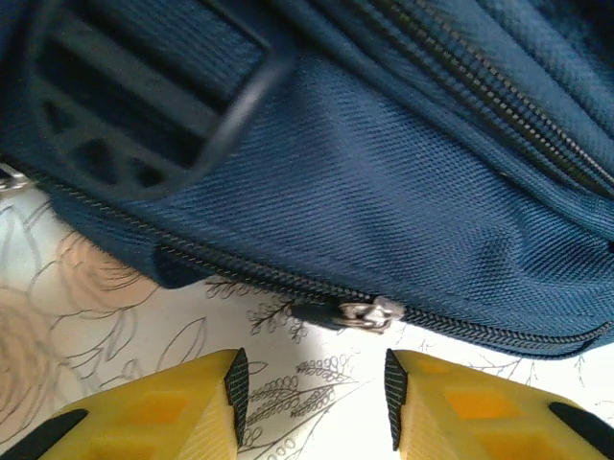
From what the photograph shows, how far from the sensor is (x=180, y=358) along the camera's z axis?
10.1cm

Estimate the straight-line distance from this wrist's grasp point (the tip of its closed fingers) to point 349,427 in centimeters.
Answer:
3.5

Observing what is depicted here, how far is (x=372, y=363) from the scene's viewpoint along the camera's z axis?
0.392 feet

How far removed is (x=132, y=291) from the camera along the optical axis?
100mm

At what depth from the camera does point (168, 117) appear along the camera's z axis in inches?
2.29

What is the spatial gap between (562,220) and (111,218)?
0.094 metres

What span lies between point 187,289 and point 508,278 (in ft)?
0.265

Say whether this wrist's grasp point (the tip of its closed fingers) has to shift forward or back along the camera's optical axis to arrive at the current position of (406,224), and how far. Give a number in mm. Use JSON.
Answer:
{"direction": "back", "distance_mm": 20}

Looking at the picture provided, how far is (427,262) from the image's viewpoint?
77 mm

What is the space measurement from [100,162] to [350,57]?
0.147 ft

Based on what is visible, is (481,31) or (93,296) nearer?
(481,31)

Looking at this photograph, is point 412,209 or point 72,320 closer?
point 412,209

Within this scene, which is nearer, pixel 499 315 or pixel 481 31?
pixel 481 31

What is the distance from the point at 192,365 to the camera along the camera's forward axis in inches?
3.17

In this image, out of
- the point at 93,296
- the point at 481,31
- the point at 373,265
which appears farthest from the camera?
the point at 93,296

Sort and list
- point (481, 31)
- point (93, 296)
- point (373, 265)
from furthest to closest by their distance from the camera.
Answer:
point (93, 296)
point (373, 265)
point (481, 31)

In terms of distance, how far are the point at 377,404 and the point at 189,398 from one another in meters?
0.070

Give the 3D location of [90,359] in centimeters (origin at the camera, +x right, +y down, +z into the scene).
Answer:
(-5.6, 3.3, 9.4)

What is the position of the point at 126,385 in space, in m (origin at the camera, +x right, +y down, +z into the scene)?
(-0.036, 0.030, 0.072)

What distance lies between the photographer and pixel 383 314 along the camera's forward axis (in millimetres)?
80

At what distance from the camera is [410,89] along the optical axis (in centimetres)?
6.4

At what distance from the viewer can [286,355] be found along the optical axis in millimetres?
111

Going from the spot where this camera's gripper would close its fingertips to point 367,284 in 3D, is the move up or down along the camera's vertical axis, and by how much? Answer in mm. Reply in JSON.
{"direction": "up", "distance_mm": 23}

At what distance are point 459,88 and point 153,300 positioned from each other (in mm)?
89

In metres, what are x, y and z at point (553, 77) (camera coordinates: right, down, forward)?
(0.040, -0.025, 0.061)

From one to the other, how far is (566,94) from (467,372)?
0.179 ft

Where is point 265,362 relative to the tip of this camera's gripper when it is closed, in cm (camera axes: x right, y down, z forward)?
(-1.5, 0.4, 1.5)
